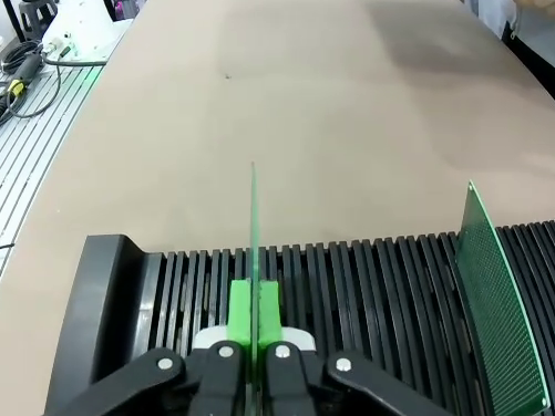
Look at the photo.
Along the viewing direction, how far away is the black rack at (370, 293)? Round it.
Somewhere near 24 centimeters.
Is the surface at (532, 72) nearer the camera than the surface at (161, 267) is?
No
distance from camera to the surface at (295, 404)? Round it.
9 centimeters or so.
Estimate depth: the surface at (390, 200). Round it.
It's roughly 31 centimeters from the lens.
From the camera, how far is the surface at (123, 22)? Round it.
Its depth is about 92 centimeters.
